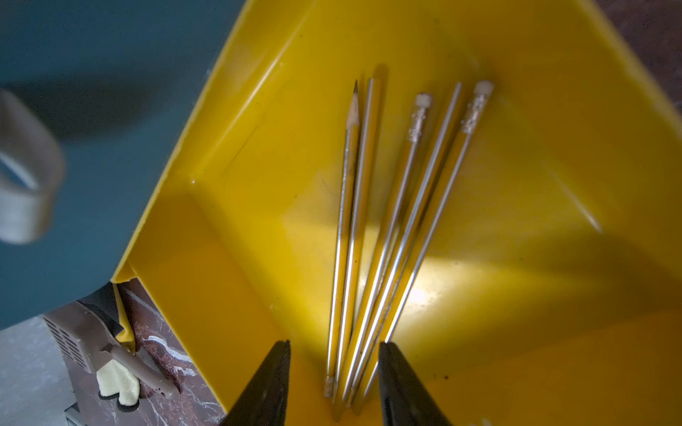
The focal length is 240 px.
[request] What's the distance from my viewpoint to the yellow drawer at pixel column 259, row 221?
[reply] 16.1 centimetres
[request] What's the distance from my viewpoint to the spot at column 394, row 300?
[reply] 13.2 centimetres
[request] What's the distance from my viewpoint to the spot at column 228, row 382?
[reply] 12.9 centimetres
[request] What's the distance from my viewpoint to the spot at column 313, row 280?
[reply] 15.5 centimetres
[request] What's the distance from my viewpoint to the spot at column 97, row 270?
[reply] 10.0 centimetres
